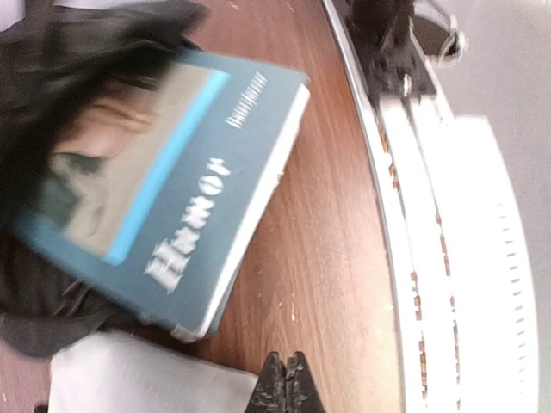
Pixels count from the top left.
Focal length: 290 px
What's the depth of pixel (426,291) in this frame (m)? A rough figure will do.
The depth is 0.19 metres.
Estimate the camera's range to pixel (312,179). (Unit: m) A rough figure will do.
Its depth is about 0.22 metres.
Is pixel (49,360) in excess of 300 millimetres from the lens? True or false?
false
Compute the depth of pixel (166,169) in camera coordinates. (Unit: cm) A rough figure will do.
The camera is 15 centimetres from pixel (166,169).
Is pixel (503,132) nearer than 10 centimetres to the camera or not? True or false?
false
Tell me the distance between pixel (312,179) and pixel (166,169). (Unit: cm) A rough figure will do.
That's roughly 11 centimetres.
